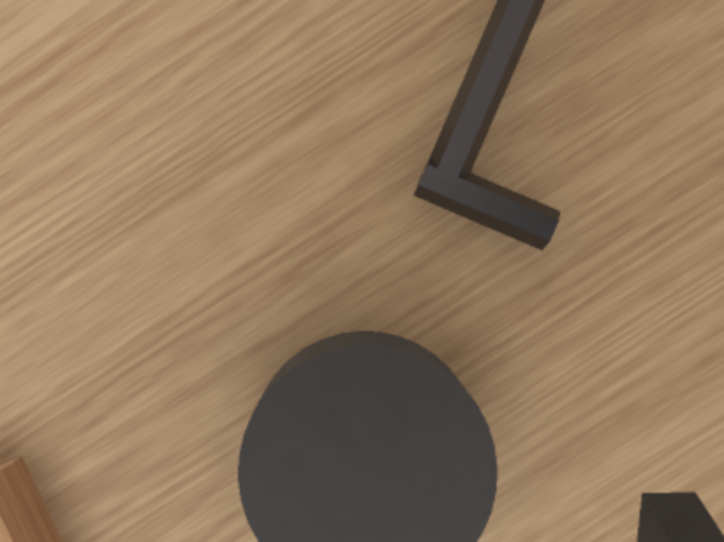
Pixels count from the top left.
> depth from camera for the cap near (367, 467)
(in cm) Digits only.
21.9
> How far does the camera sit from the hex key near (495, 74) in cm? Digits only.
23.9
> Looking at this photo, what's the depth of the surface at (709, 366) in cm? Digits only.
25.1
